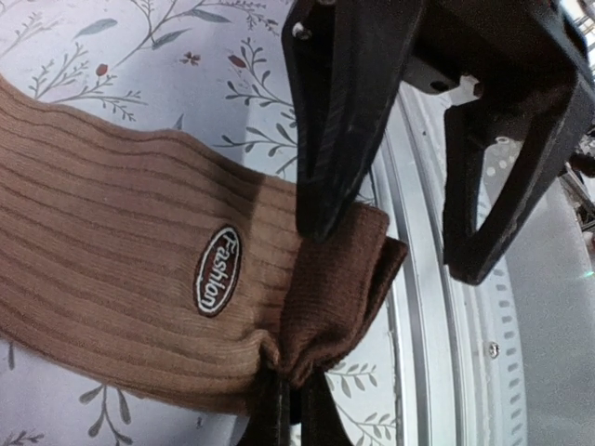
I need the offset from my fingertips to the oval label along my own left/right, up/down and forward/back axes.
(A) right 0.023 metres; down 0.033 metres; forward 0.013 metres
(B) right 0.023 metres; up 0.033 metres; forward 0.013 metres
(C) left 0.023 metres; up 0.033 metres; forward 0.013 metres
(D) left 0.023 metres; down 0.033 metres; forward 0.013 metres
(C)

